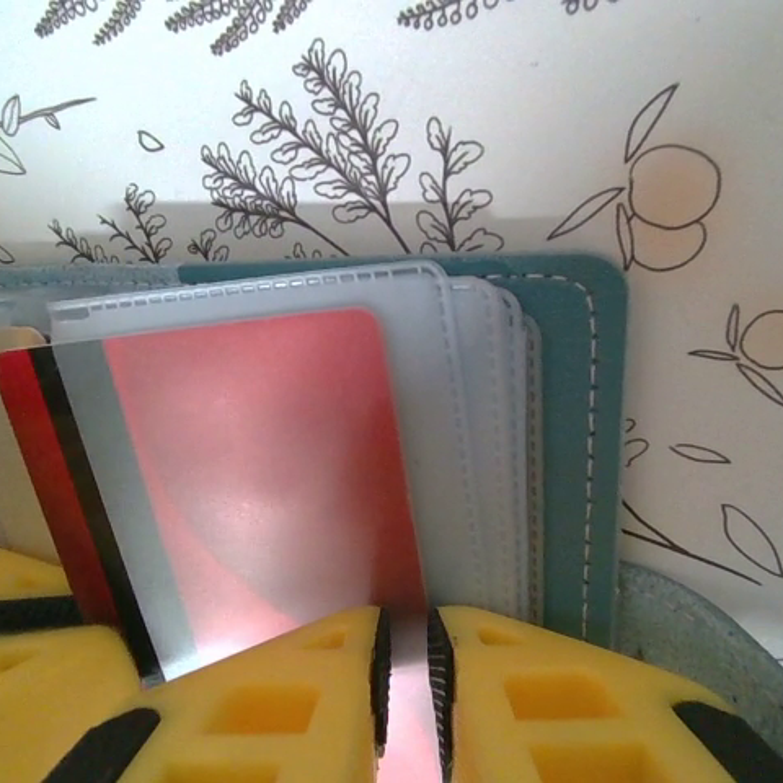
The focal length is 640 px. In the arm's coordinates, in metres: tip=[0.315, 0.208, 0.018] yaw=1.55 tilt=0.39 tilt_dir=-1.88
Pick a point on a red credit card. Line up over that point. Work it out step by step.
Red credit card: at (216, 465)
Going straight down, the gripper lands at: (412, 633)
Error right in the image ~ -0.025 m
Error up in the image ~ 0.026 m
Image right, in the arm's axes = (cos(yaw), sin(yaw)) = (cos(1.55), sin(1.55)) = (0.021, 1.000)
Image up, in the arm's axes = (-sin(yaw), cos(yaw)) = (-1.000, 0.021)
Move = error right * image right + error up * image up = -0.025 * (0.021, 1.000) + 0.026 * (-1.000, 0.021) = (-0.027, -0.024) m
Target = tip + move = (0.315, 0.208) + (-0.027, -0.024) = (0.288, 0.184) m
Length of the move = sqrt((-0.027)**2 + (-0.024)**2) = 0.036 m
Lined up before moving (within 0.02 m)? 0.036 >= 0.02, so no
